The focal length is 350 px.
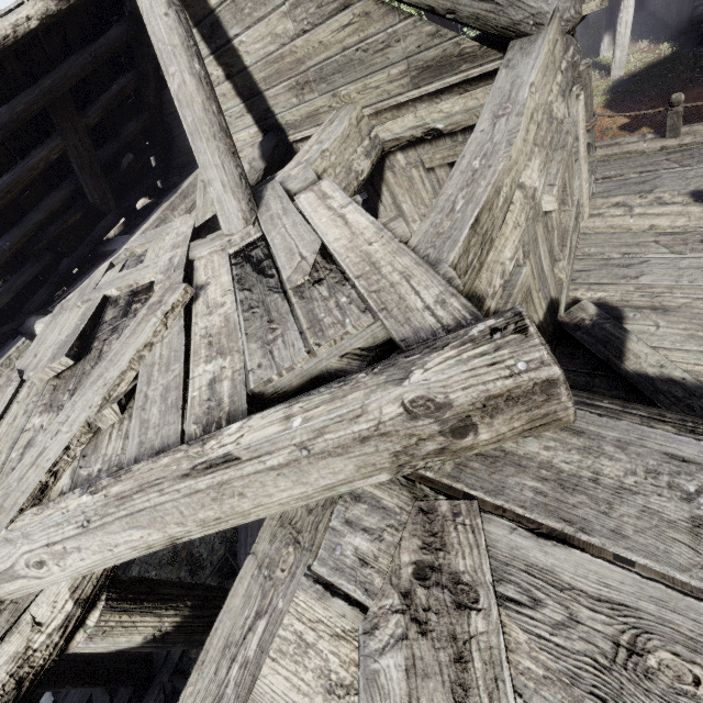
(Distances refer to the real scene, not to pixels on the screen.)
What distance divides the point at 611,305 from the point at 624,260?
2.93ft

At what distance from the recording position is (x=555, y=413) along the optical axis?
1.12 metres

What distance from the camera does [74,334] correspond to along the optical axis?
343 cm

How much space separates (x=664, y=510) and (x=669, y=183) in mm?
7088

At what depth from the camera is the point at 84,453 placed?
85.8 inches

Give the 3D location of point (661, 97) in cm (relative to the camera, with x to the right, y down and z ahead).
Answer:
(976, -800, 1105)

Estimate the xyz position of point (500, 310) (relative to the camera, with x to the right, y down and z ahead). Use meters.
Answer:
(1.32, -0.36, 3.11)

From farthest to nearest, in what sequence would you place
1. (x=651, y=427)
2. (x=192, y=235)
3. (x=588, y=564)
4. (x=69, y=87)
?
(x=69, y=87) → (x=192, y=235) → (x=651, y=427) → (x=588, y=564)

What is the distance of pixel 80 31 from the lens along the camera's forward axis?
16.1ft

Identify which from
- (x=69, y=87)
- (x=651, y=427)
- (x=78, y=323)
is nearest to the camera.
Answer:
(x=651, y=427)

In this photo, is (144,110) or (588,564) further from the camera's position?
(144,110)

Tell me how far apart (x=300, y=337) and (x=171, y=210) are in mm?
6507

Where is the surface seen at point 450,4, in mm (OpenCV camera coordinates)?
(1047, -3651, 3703)

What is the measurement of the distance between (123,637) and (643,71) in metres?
20.0

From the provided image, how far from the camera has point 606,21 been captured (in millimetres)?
13812

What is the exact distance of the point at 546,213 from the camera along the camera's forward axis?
4012mm

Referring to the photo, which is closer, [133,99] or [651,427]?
[651,427]

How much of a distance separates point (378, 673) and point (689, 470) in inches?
49.0

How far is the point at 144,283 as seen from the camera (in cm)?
393

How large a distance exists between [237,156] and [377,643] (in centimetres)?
425

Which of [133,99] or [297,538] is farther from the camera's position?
[133,99]

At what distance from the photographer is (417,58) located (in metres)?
4.32

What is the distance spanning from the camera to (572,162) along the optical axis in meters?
4.84
